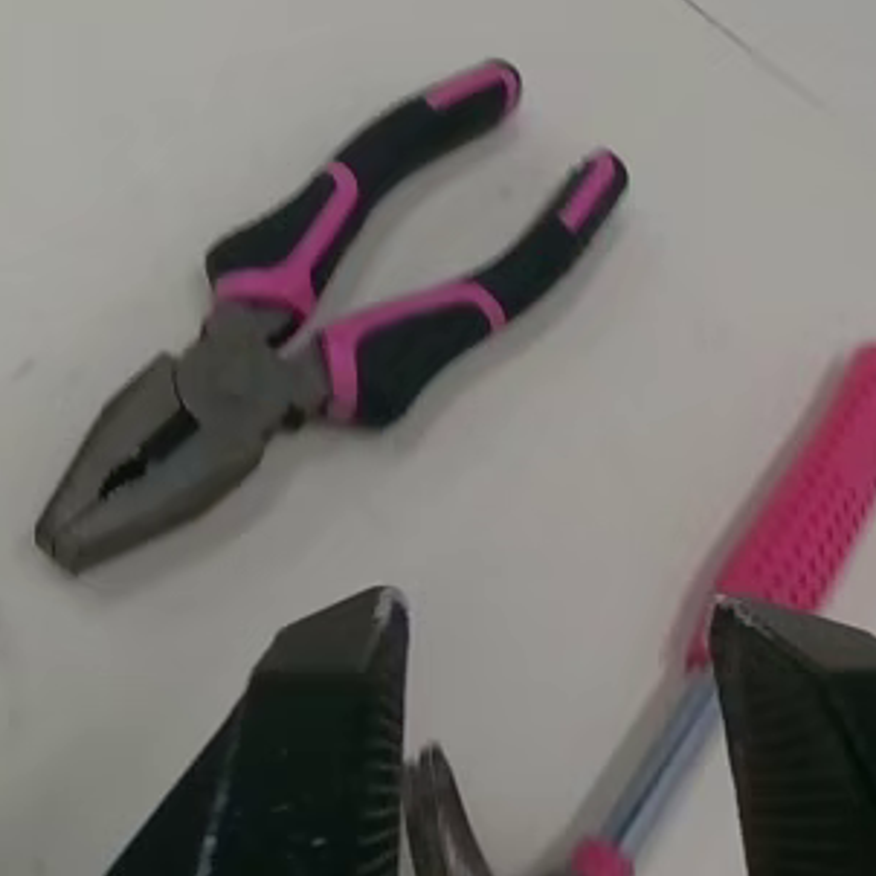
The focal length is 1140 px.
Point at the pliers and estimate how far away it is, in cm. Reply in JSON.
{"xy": [187, 430], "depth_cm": 19.9}
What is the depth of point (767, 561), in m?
0.225
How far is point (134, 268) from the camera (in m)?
0.223
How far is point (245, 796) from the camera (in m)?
0.067
